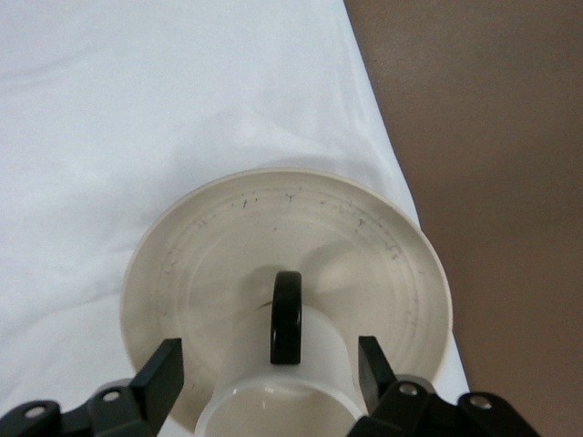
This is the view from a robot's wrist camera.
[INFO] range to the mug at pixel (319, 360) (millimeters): 215
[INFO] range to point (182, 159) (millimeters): 244
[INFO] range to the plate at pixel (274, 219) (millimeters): 248
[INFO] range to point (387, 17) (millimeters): 220
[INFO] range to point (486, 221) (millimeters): 250
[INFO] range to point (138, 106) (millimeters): 237
